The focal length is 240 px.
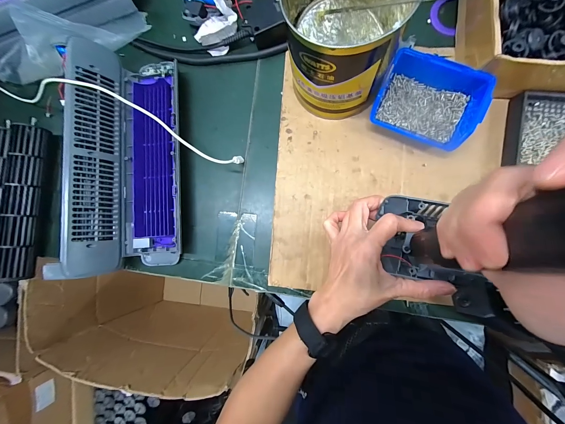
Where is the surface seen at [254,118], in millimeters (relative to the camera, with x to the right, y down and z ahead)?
(-41, -133, 340)

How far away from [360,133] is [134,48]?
0.37 metres

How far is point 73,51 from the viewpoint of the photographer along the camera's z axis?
298mm

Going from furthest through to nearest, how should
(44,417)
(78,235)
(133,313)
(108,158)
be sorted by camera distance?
(133,313), (44,417), (108,158), (78,235)

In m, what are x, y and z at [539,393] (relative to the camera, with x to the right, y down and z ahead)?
(0.477, 0.336, 0.441)

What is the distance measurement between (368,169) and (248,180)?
0.16 metres

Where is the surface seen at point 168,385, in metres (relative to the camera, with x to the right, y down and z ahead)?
(-0.256, 0.390, 0.535)

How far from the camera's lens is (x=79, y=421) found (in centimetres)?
73.1

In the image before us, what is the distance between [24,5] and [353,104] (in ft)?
1.28

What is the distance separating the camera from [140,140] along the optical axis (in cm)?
33.5

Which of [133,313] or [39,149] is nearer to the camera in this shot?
[39,149]

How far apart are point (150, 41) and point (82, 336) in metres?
0.75

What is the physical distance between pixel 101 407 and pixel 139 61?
40.46 inches

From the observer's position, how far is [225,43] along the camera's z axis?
0.34m

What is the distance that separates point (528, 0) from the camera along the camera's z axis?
0.24 m

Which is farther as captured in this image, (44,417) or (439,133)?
(44,417)

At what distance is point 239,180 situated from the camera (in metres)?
0.34

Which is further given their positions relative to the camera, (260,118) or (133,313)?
(133,313)

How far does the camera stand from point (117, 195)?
0.32 m

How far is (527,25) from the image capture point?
0.822 ft

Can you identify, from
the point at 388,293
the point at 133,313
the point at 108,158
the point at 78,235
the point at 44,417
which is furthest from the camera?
the point at 133,313

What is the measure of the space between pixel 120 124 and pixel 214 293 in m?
0.85

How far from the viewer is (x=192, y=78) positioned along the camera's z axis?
0.36 meters
